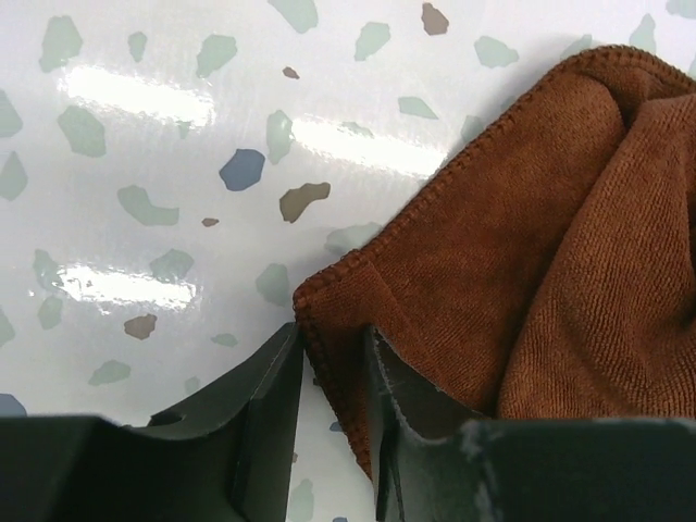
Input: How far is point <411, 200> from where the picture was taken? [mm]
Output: Roughly 152 mm.
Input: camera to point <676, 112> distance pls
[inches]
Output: Looks like 5.0 in.
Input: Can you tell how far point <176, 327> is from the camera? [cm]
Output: Somewhere near 14.7 cm.
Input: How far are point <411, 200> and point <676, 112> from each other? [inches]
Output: 3.3 in
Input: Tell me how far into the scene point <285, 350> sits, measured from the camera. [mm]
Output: Looks like 115 mm.
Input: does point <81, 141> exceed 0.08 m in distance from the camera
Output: yes
